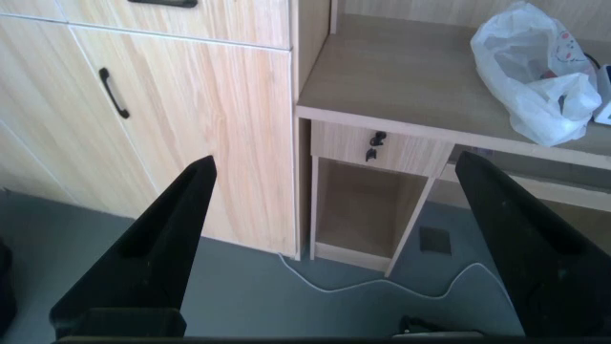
**Question:** hey which is further back, the spot at (374, 13) or the small keyed drawer at (377, 143)
**Answer:** spot at (374, 13)

**Question:** hey which is further back, the bag at (535, 67) or the spot at (555, 129)
**Answer:** bag at (535, 67)

**Question:** hey which is further back, the spot at (238, 189) or the black handle at (105, 74)
**Answer:** spot at (238, 189)

**Question:** hey which is further back, the spot at (520, 206) or the spot at (92, 296)
**Answer:** spot at (520, 206)

**Question:** hey which is further back, the spot at (563, 325) or the spot at (219, 125)
**Answer:** spot at (219, 125)

**Question:** What distance is there between the bag at (535, 67) and the black handle at (105, 74)? Measure in centimetres.
**Answer:** 89.5

**Question:** What is the direct line distance between the small keyed drawer at (377, 143) and the spot at (92, 296)? Measure in centimetres.
**Answer:** 60.6

**Question:** Between the spot at (374, 13) and the spot at (520, 206), what's the distance? Measure in centimetres.
**Answer:** 90.9

